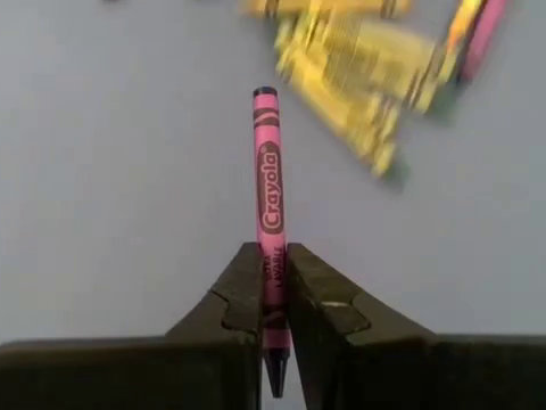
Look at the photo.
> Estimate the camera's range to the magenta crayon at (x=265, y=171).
106 millimeters
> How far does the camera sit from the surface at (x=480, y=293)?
171 millimeters
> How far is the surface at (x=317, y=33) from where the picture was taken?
193 millimeters
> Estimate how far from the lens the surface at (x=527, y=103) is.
188 millimeters
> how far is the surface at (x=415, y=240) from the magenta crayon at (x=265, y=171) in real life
101 millimeters
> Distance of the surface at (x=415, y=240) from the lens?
177 millimeters
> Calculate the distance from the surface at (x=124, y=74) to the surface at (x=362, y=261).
160 millimeters
